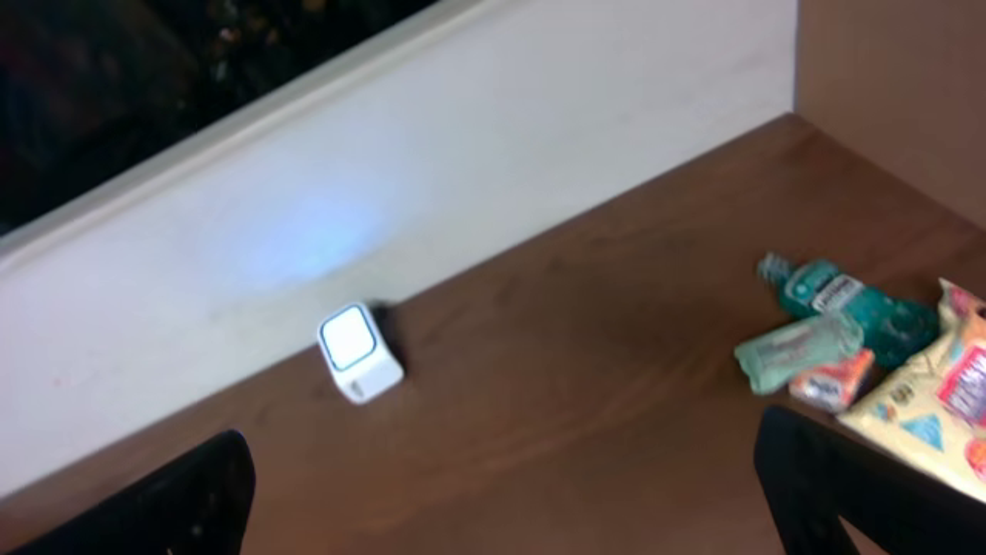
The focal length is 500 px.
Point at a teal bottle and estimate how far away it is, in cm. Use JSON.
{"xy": [840, 301], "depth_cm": 55.6}
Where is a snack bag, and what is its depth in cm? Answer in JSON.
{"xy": [932, 392], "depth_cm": 46.3}
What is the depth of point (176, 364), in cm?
81.3
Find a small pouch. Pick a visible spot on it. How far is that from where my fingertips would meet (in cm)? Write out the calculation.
Where the fingertips would meet: pixel (487, 459), depth ≈ 9.5 cm
Small pouch: pixel (794, 358), depth ≈ 52.3 cm
Forward = object depth - fingertip depth = 52.3 - 9.5 = 42.8 cm
Right of the fingertips ≈ 32.2 cm
Down from the fingertips ≈ 5.3 cm
Total distance = √(forward² + right² + down²) = √(42.8² + 32.2² + 5.3²) = 53.8 cm
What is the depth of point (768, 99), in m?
0.783
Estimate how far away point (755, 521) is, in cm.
48.5
